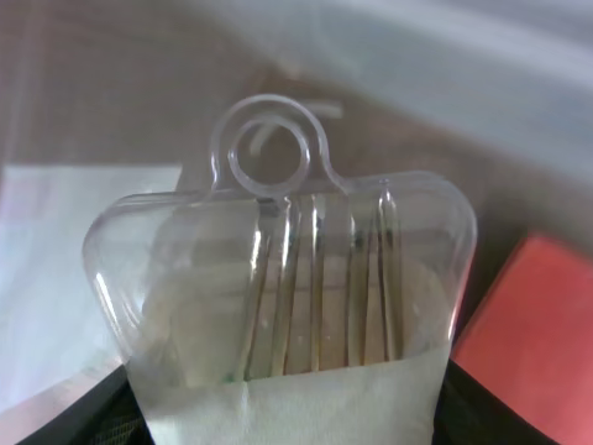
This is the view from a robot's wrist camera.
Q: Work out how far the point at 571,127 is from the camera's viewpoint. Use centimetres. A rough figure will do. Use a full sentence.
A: Seen from the camera, the point at 571,127 lies at a depth of 13 centimetres.
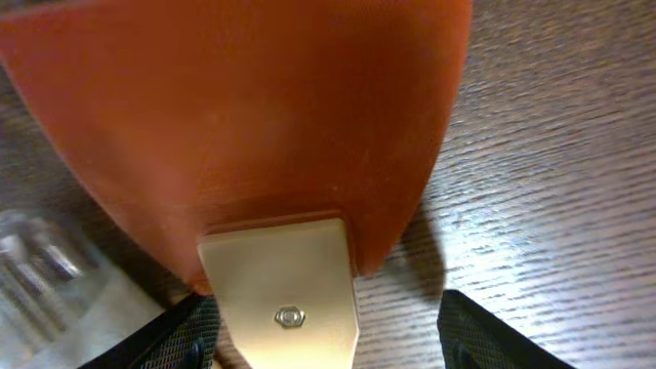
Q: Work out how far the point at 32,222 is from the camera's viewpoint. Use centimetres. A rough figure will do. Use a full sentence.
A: Seen from the camera, the point at 32,222 lies at a depth of 9 centimetres.
